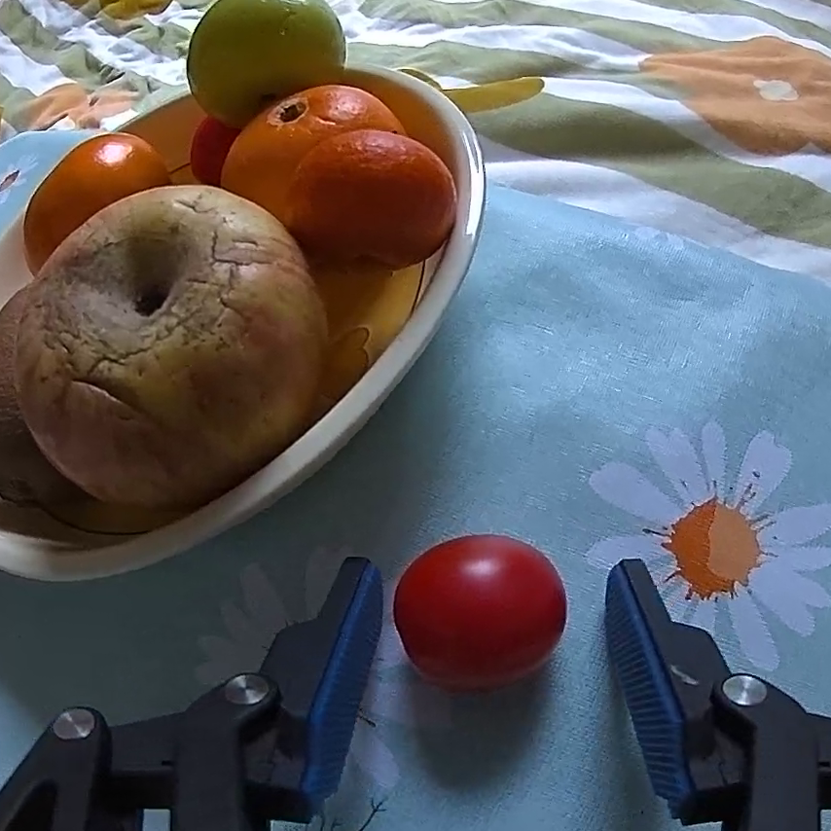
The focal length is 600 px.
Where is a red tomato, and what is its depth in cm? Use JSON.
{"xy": [479, 605], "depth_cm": 10.5}
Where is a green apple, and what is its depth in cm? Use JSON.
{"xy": [263, 44], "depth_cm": 14.7}
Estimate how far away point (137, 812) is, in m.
0.062
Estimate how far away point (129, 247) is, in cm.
10.1
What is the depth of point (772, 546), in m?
0.127
